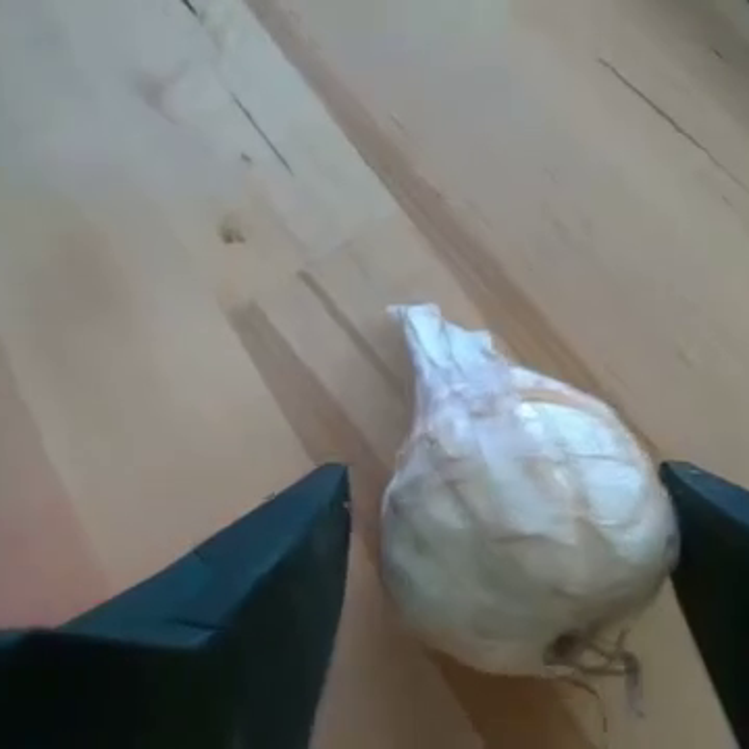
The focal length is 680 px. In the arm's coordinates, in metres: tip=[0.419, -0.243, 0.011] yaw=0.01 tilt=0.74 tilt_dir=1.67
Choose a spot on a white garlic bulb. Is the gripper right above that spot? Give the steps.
White garlic bulb: at (531, 544)
Spot straight below the gripper: (520, 490)
Error right in the image ≈ 0.001 m
Error up in the image ≈ -0.012 m
Image right, in the arm's axes = (cos(yaw), sin(yaw)) = (cos(0.01), sin(0.01)) = (1.000, 0.010)
Image up, in the arm's axes = (-sin(yaw), cos(yaw)) = (-0.010, 1.000)
Move = error right · image right + error up · image up = 0.001 · (1.000, 0.010) + (-0.012) · (-0.010, 1.000) = (0.001, -0.012) m
New position = tip + move = (0.419, -0.243) + (0.001, -0.012) = (0.420, -0.255) m
Distance to move = √(0.001² + (-0.012)²) = 0.012 m
Lined up (within 0.02 m)? 0.012 < 0.02, so yes
